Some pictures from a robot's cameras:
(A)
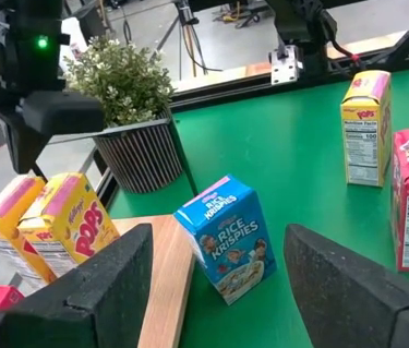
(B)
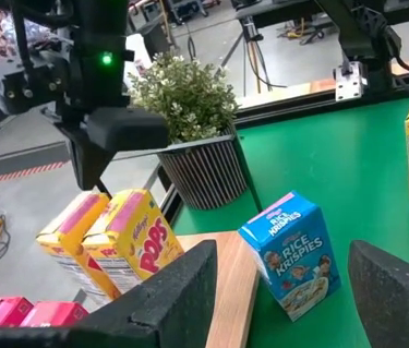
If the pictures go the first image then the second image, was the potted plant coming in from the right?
no
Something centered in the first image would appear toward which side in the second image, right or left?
right
